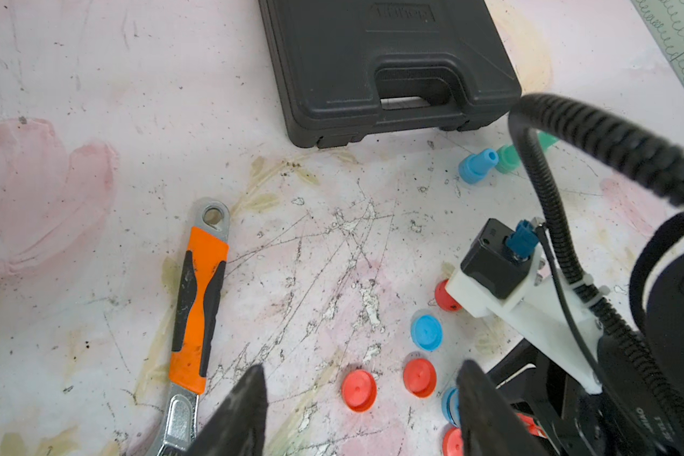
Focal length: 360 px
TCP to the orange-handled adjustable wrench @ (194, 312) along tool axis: 4.6 in
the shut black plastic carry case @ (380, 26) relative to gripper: 0.6 in to the right, 2.2 in up, 11.1 in forward
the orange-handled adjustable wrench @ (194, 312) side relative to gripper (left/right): left
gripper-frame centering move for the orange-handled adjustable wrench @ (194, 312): 4.5 in to the left, 3.9 in down
